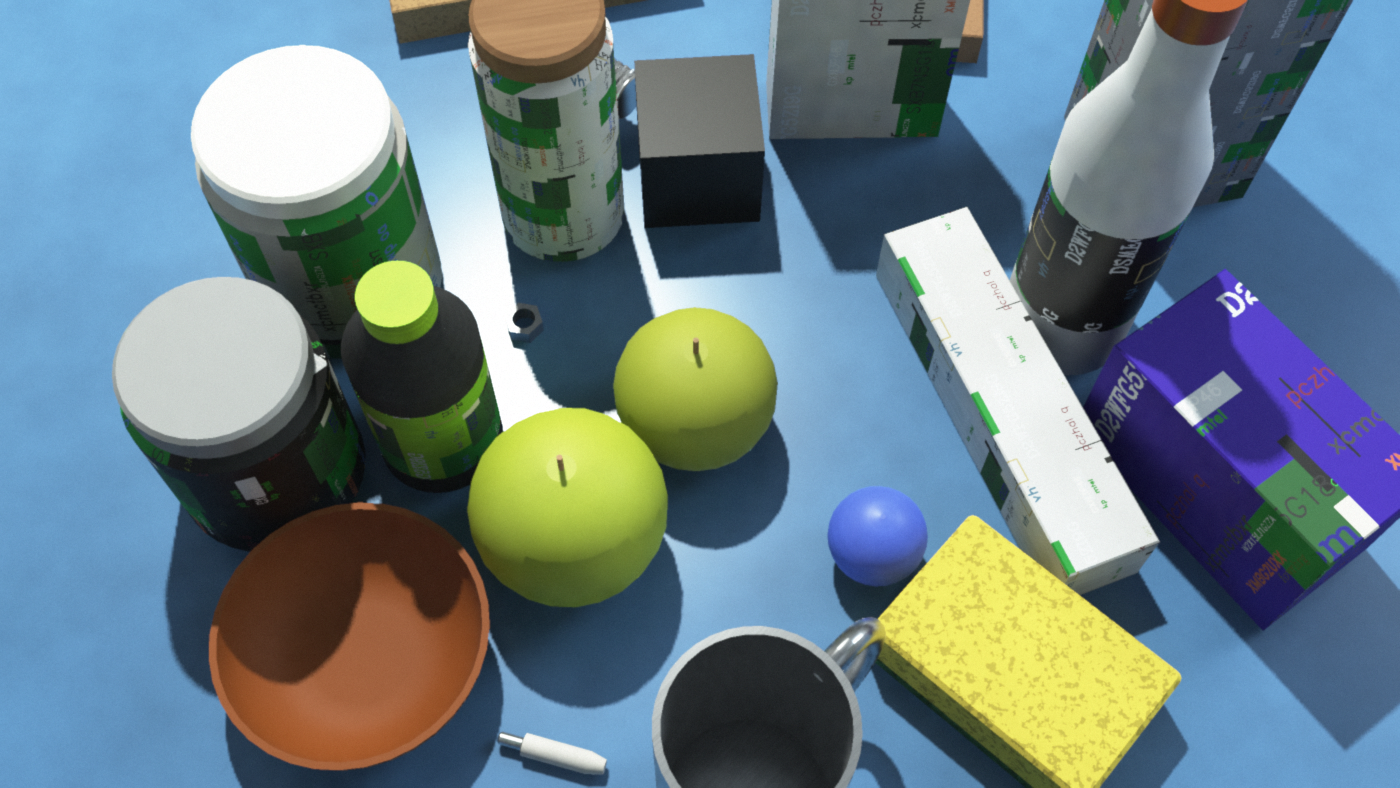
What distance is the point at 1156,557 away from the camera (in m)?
0.663

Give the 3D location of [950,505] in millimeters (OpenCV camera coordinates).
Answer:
(113, 50, 675)

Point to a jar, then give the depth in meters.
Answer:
(550, 122), 0.632 meters

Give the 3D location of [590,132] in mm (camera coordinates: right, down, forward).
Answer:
(-48, -113, 650)

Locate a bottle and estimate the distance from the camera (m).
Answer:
(1123, 184), 0.579 m

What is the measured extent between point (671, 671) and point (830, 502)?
0.576 feet

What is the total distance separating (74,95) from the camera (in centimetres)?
78.1

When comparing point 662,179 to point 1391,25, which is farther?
point 1391,25

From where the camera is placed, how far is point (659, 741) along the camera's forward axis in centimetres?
50.9

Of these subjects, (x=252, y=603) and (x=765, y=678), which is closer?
(x=765, y=678)

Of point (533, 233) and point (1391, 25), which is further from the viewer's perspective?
point (1391, 25)

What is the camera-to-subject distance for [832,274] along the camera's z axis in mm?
732

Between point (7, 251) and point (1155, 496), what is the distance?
559mm

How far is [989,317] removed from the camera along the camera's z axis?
0.677 m

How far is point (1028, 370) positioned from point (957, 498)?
2.59 inches

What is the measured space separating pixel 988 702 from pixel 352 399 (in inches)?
12.54

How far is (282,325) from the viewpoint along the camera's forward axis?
592 mm

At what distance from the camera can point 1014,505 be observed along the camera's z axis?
2.142 feet

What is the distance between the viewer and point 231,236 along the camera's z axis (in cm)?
63.1
